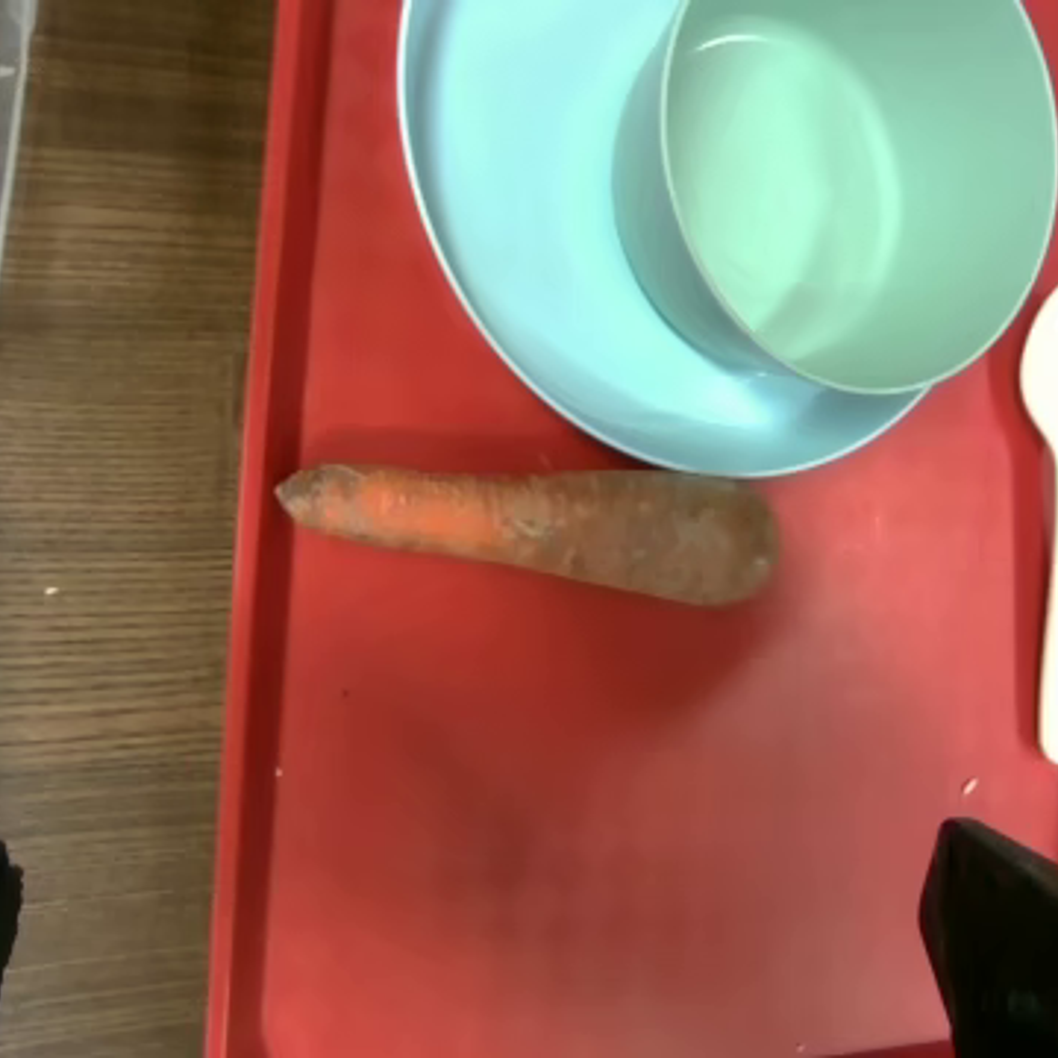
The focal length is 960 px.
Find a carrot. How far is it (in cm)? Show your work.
Location: (527, 536)
Opposite edges: (277, 486), (776, 551)
Apparent size = sqrt((776 - 277)^2 + (551 - 486)^2) = 503 px
True size ≈ 12.9 cm
Distance from the camera = focal length * true size / apparent size = 960 * 12.9 / 503 = 24.6 cm
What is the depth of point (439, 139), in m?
0.239
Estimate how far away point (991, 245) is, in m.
0.256
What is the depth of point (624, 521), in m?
0.240
